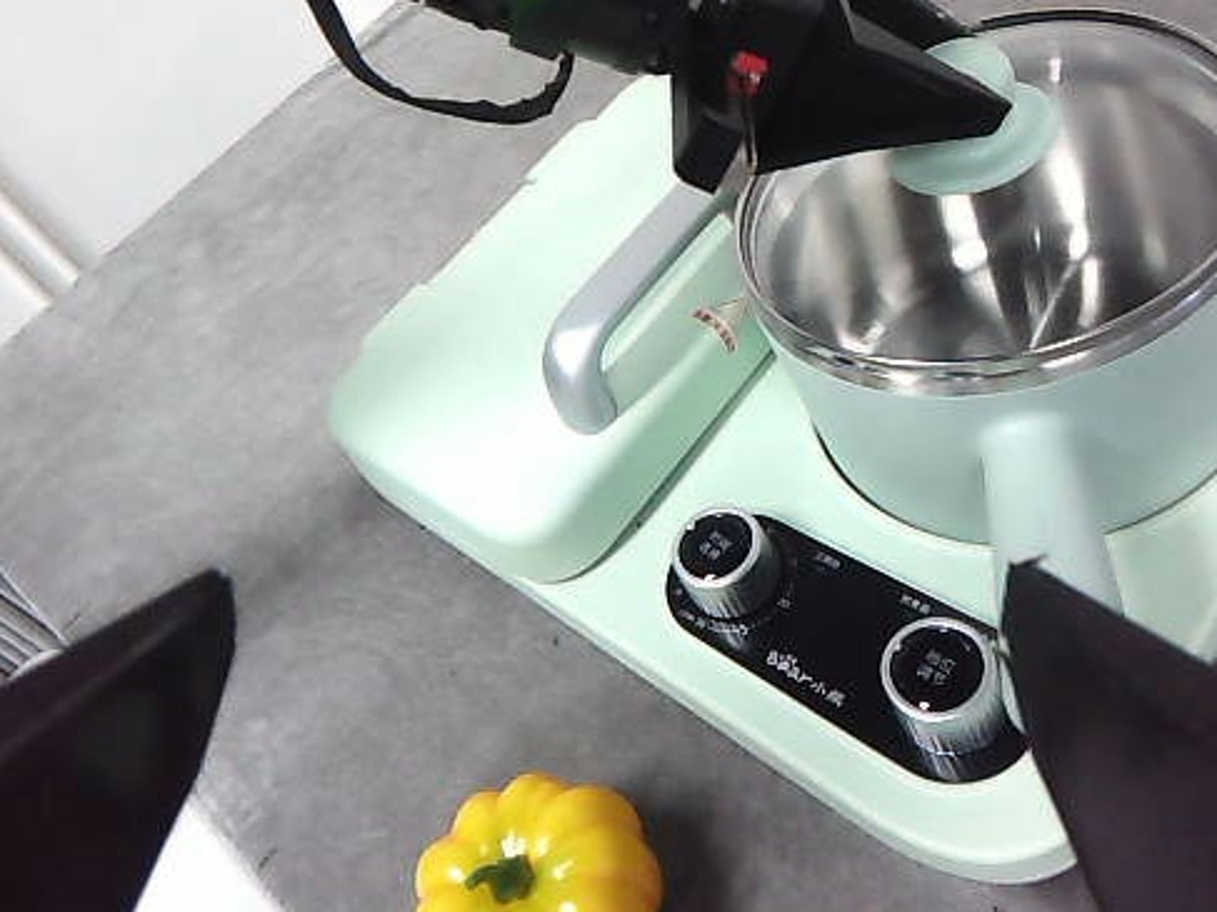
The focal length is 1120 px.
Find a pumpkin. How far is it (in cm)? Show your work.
Pixel: (536, 865)
Opposite edges: (423, 855), (655, 855)
Size in pixels = 655 - 423 = 232 px
Real size ≈ 7.7 cm
Distance from the camera = focal length · real size / size in pixels = 1120 · 7.7 / 232 = 37.2 cm
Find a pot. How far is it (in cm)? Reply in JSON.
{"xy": [1095, 411], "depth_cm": 31.3}
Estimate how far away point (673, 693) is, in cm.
38.7
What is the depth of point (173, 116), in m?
1.574
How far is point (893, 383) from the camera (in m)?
0.322
